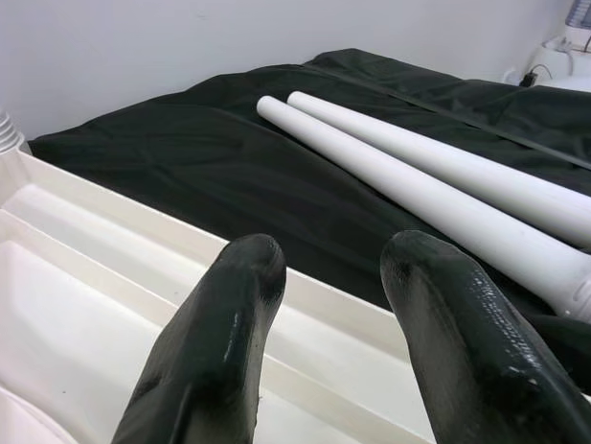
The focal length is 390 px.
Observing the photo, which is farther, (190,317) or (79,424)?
(79,424)

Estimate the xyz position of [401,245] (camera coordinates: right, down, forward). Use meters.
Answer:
(0.024, 0.005, 0.087)

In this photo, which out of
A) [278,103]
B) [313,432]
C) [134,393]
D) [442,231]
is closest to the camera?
[134,393]

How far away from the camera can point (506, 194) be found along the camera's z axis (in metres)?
0.31

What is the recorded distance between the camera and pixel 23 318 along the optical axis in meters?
0.23

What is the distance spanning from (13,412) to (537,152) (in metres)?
0.50

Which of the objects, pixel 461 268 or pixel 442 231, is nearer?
pixel 461 268

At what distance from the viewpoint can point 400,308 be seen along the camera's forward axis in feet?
0.29

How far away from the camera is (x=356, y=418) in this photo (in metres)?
0.18

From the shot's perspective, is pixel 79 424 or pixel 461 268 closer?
pixel 461 268

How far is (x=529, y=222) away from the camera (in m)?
0.30

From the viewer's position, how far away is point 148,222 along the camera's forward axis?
0.27 metres

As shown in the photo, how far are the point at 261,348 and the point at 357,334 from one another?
5.88 inches

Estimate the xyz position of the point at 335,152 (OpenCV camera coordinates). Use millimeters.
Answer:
(40, -68, 381)

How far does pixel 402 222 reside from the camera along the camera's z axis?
1.017 ft

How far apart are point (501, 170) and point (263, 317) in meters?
0.30

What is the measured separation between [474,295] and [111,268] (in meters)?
0.24

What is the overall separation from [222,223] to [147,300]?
10.0cm

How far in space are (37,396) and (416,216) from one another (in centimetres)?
27.5

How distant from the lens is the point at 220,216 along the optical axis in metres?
0.32

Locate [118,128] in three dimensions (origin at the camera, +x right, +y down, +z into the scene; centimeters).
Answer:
(-18.4, -9.7, 40.6)

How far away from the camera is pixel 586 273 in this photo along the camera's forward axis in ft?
0.77

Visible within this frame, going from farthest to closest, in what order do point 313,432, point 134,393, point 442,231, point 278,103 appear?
point 278,103 > point 442,231 > point 313,432 > point 134,393
